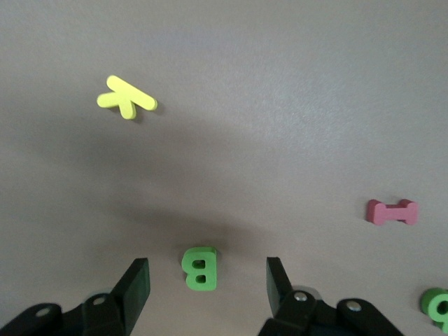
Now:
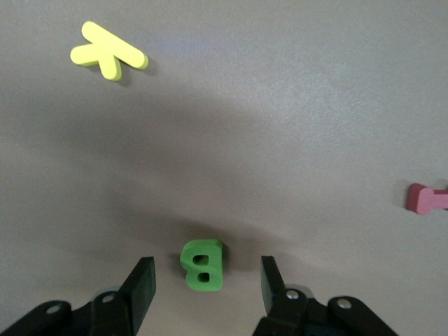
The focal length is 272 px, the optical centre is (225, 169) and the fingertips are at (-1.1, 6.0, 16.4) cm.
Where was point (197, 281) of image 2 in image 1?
[195, 282]
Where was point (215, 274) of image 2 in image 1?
[210, 276]
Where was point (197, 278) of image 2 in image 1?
[195, 279]
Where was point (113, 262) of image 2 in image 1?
[118, 258]
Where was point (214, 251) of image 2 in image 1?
[210, 257]
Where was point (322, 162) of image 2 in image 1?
[297, 183]
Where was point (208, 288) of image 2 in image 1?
[205, 288]
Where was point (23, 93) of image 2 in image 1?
[56, 128]
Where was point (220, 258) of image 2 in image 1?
[214, 263]
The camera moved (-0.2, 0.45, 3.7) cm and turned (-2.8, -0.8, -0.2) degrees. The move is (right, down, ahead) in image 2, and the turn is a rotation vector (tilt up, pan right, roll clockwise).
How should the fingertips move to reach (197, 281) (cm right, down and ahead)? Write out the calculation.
Same point in image 1: (195, 282)
Lens distortion: small
With the camera's turn undone = (195, 282) rotated by (2.8, 0.8, 0.2) degrees = (199, 266)
Shift in y = 266 - 281 = -15 px
Pixels from centre = 266 - 169 = 97 px
Depth = (focal length * move down - pixels from centre * move ahead) / shift = (272 * 0.45 - 97 * 3.7) / (-15) = (122.4 - 358.9) / (-15) = -236.5 / (-15) = 15.8 cm
Right of the camera = (x - centre x) * depth / focal length = (197 - 225) * 15.8 / 272 = -1.6 cm
Down from the camera = (y - centre y) * depth / focal length = (281 - 169) * 15.8 / 272 = 6.5 cm
From the fingertips = (right, down, depth) - fingertips = (-1.6, 6.5, 15.8) - (-1.1, 6.0, 16.4) = (-0.5, 0.5, -0.6) cm
Would the fingertips close on that exact spot? yes
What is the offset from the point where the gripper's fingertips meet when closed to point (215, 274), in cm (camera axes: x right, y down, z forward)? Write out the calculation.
Same point in image 1: (210, 276)
Lens distortion: small
With the camera's turn undone = (210, 276) rotated by (2.8, 0.8, 0.2) degrees = (214, 261)
Shift in y = 261 - 274 = -13 px
Pixels from centre = 261 - 169 = 92 px
Depth = (focal length * move down - pixels from centre * move ahead) / shift = (272 * 0.45 - 92 * 3.7) / (-13) = (122.4 - 340.4) / (-13) = -218 / (-13) = 16.8 cm
Right of the camera = (x - centre x) * depth / focal length = (215 - 225) * 16.8 / 272 = -0.6 cm
Down from the camera = (y - centre y) * depth / focal length = (274 - 169) * 16.8 / 272 = 6.5 cm
From the fingertips = (right, down, depth) - fingertips = (-0.6, 6.5, 16.8) - (-1.1, 6.0, 16.4) = (0.5, 0.5, 0.4) cm
Would the fingertips close on that exact spot? yes
